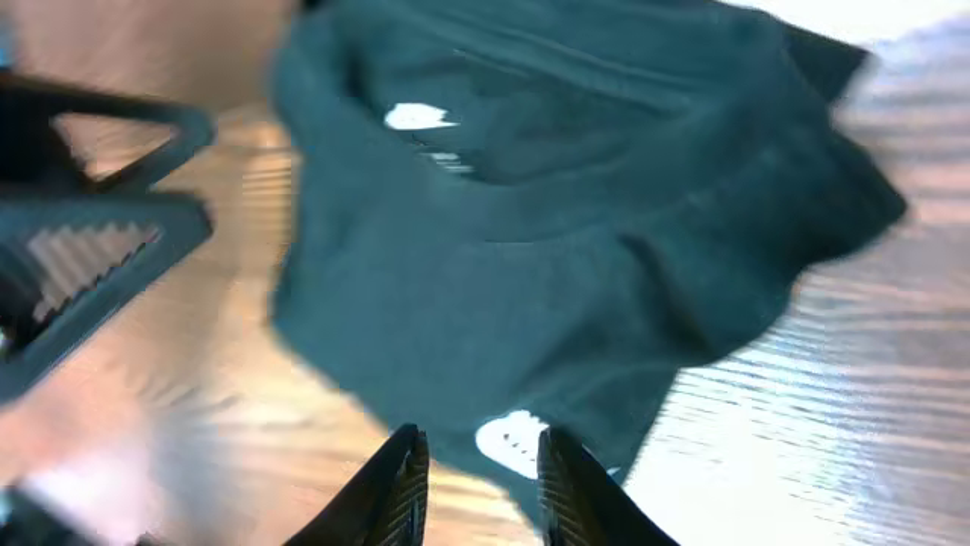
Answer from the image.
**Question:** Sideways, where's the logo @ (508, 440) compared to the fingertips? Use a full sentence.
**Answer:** The lateral move that lines the hand up with the logo @ (508, 440) is 1.1 centimetres right.

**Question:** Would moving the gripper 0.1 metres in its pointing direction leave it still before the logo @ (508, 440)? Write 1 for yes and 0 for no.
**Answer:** 0

